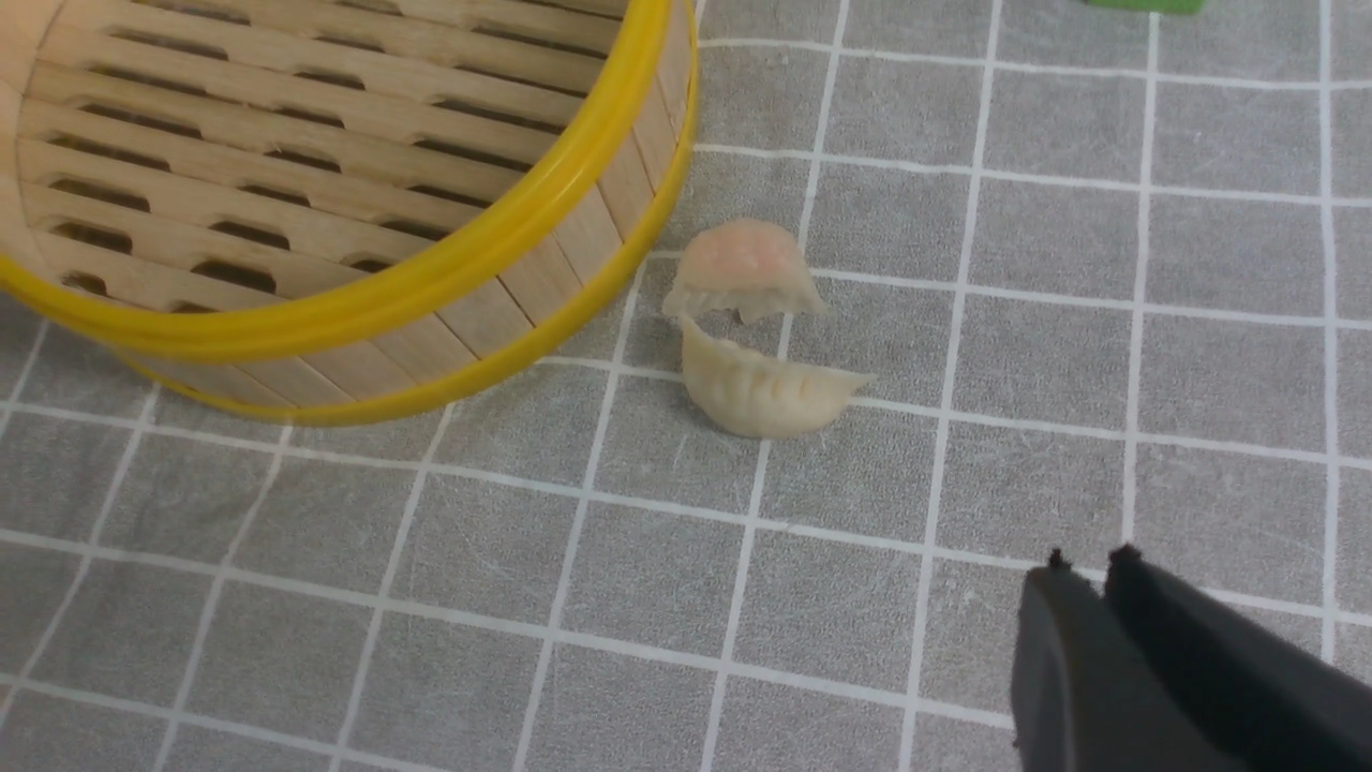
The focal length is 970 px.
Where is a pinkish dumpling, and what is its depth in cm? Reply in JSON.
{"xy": [741, 271], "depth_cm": 28.3}
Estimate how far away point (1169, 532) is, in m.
0.253
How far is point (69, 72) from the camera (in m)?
0.326
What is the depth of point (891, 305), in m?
0.289
